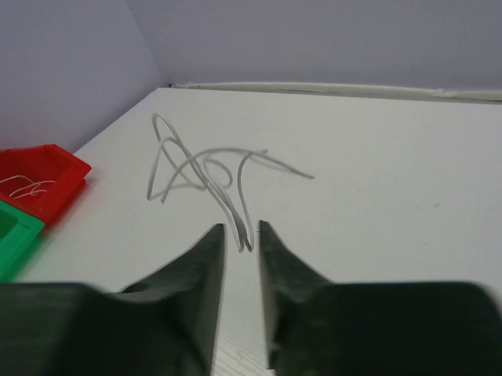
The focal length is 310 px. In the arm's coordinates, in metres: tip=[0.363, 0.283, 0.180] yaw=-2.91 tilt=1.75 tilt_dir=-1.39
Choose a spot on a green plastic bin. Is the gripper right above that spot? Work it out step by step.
Green plastic bin: at (20, 227)
Where the gripper would land: (300, 362)
Gap right in the image: about -0.352 m
Gap up in the image: about 0.188 m
Image right, in the arm's axes = (cos(yaw), sin(yaw)) = (cos(-2.91), sin(-2.91)) = (-0.973, -0.230)
Image up, in the arm's axes = (-sin(yaw), cos(yaw)) = (0.230, -0.973)
Move = gap right * image right + gap up * image up = -0.352 * (-0.973, -0.230) + 0.188 * (0.230, -0.973) = (0.386, -0.102) m
New position = tip + move = (0.363, 0.283) + (0.386, -0.102) = (0.749, 0.181) m
Distance to move = sqrt(0.386^2 + (-0.102)^2) = 0.399 m
Lined up (within 0.02 m)? 0.399 >= 0.02, so no
